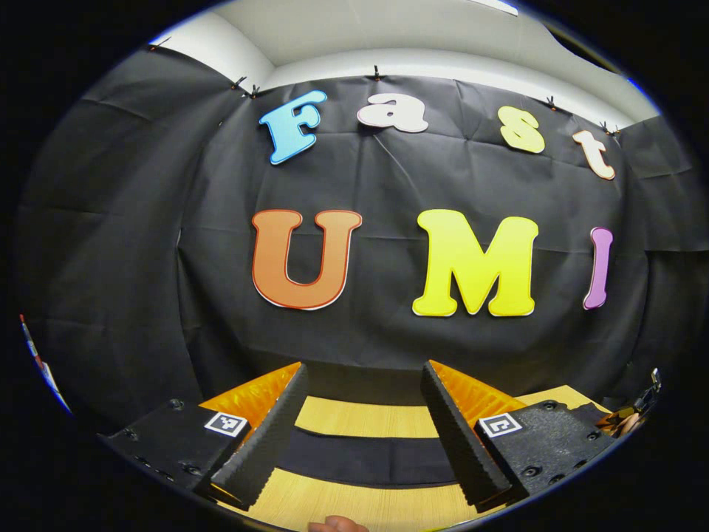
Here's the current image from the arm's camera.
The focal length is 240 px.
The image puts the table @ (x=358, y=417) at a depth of 0.53 m.
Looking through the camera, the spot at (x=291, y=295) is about 0.62 m away.
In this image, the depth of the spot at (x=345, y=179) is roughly 0.63 m.
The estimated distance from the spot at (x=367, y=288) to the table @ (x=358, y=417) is 0.42 m.
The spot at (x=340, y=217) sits 0.62 m from the camera.
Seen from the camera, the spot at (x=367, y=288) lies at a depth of 0.58 m.
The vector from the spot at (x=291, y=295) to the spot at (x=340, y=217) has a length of 0.27 m.
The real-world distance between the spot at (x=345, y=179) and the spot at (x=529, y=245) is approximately 0.55 m.
